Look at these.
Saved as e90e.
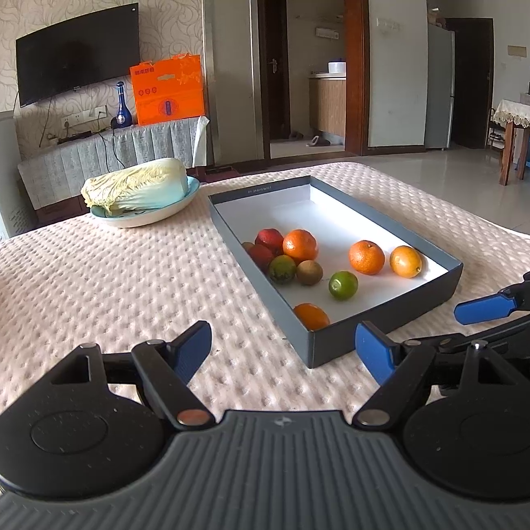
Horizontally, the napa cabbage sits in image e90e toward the left.
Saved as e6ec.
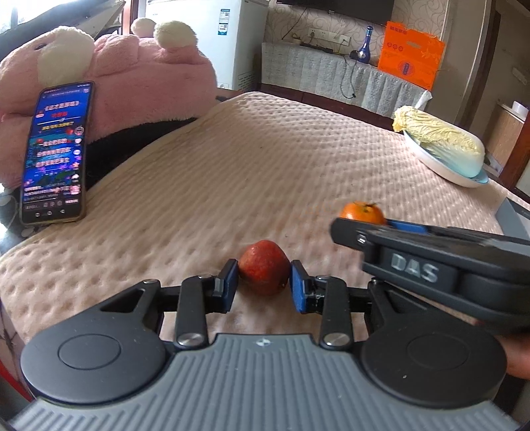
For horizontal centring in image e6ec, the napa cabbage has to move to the left.
